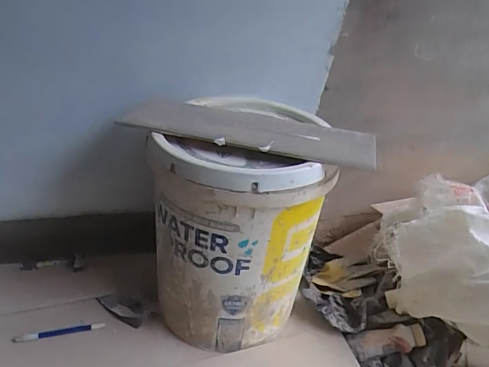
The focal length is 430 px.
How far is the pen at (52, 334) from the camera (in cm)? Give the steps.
Edges: (11, 340), (105, 324)
True size parallel to the image plane ≈ 16.7 cm
Size in the image = sqrt((105 - 11)^2 + (340 - 324)^2) = 95 px
Depth = focal length * true size / size in the image = 430 * 16.7 / 95 = 75.6 cm
